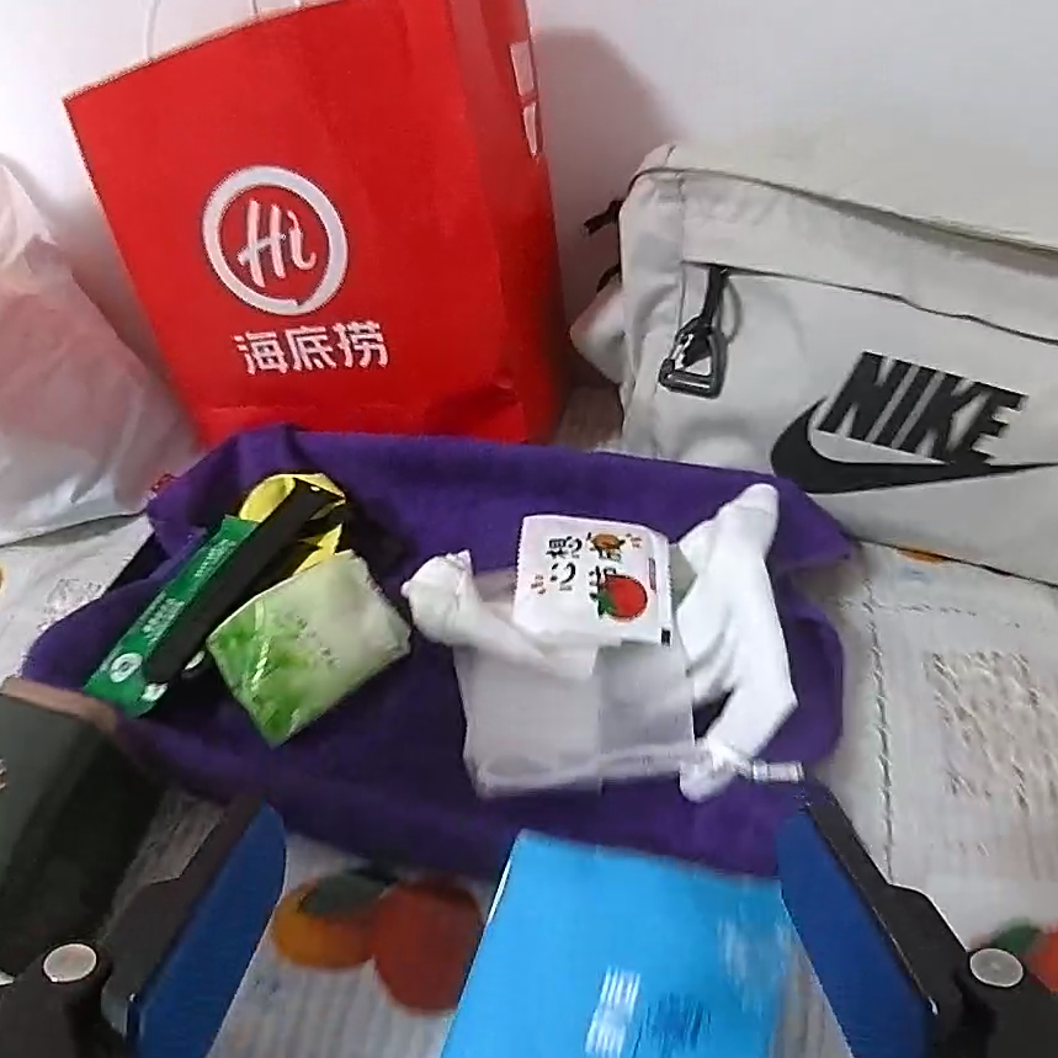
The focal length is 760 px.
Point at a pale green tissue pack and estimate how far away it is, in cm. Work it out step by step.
Position in the image: (303, 653)
Opposite edges: (232, 695), (376, 587)
Apparent span = √((376 - 232)² + (695 - 587)²) = 180 px
Actual span ≈ 7.7 cm
Distance from the camera = focal length · actual span / apparent span = 760 · 7.7 / 180 = 32.5 cm
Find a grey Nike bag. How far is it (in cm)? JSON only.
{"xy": [925, 363], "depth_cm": 29.5}
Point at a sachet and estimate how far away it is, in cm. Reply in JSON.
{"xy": [593, 622], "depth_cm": 28.8}
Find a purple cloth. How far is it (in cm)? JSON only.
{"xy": [371, 758], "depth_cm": 30.8}
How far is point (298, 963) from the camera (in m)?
0.254
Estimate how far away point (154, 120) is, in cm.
29.1
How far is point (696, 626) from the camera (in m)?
0.288
